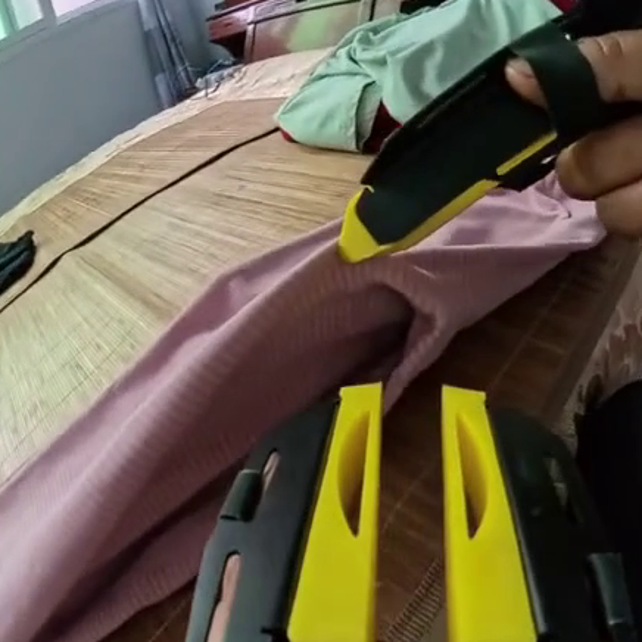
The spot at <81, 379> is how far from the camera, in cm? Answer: 41.4 centimetres
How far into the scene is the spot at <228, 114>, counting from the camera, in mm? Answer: 1208 millimetres
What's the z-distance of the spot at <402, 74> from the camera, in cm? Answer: 48.8 centimetres
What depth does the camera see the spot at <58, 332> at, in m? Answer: 0.510 metres
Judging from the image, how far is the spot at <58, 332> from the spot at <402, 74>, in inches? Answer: 21.6 inches
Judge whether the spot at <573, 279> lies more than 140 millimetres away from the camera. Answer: yes
